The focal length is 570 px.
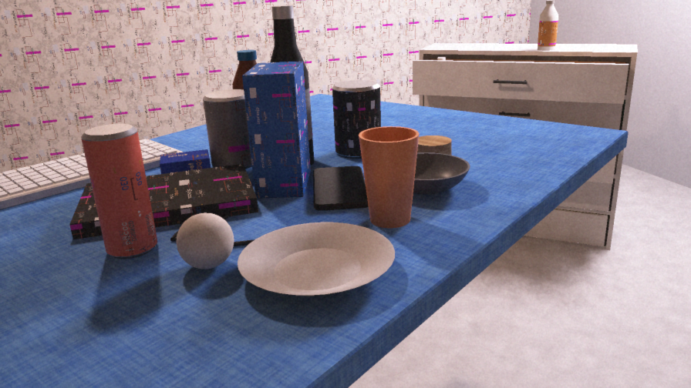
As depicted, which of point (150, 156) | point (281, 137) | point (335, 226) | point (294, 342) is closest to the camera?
point (294, 342)

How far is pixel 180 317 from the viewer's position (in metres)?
0.488

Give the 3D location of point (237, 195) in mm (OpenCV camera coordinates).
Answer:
(-133, 1, 704)

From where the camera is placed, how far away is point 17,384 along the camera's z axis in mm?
415

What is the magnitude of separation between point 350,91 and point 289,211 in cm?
23.8

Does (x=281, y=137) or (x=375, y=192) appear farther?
(x=281, y=137)

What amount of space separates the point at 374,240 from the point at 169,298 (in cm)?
20.4

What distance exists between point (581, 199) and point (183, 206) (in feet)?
6.586

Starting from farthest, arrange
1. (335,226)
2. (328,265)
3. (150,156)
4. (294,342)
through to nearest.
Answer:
(150,156) → (335,226) → (328,265) → (294,342)

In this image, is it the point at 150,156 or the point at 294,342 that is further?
the point at 150,156

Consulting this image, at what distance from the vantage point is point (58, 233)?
66.6 cm

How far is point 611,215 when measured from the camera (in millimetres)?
2304

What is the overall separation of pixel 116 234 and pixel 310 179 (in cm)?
29.4

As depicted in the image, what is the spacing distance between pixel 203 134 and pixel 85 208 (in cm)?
40.5

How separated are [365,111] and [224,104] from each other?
208 millimetres

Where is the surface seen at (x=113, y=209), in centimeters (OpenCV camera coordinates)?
(-23.3, 1.6, 57.2)

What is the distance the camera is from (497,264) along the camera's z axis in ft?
7.501

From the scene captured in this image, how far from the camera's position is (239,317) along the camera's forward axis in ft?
1.588

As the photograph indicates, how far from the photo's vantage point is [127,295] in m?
0.527

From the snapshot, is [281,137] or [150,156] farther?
[150,156]

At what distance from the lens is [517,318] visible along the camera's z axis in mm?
1930

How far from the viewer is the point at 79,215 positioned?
66.6 centimetres

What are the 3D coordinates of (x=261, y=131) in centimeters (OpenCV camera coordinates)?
(-10.4, -7.8, 71.1)
